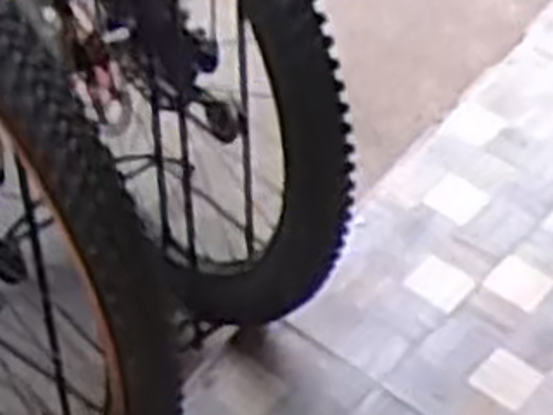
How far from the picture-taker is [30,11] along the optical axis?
1.386 metres

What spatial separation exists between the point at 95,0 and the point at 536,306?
635 mm

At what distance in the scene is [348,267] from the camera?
5.063 ft

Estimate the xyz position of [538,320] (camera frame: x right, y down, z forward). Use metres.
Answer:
(0.309, 0.133, 1.516)

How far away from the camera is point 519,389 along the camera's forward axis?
144.1cm

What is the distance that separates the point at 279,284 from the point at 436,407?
0.226 m

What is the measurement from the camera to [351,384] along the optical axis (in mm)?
1444

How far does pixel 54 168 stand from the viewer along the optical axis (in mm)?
928

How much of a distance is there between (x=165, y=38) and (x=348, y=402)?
0.452 m

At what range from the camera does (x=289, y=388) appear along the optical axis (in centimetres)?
143.6

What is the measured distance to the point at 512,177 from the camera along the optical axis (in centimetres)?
167.8

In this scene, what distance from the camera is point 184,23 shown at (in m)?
1.428

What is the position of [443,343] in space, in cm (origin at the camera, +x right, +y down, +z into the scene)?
(19.4, 15.7, 149.3)

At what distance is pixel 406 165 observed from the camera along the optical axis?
167.3cm

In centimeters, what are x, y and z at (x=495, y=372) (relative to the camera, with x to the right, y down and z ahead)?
(24.8, 18.7, 146.1)
